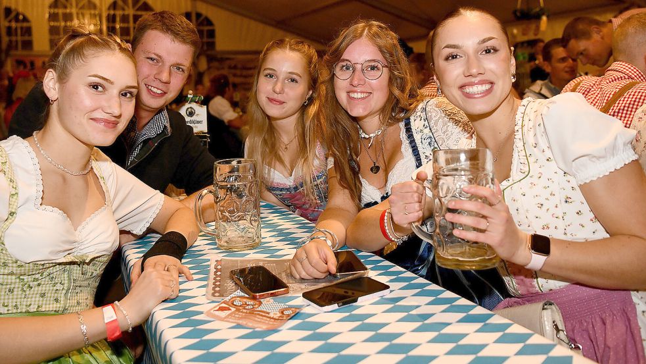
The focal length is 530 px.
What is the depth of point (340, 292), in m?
1.157
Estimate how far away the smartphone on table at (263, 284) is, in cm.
122.3
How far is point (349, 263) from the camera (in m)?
1.325
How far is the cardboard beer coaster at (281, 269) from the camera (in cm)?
132.3
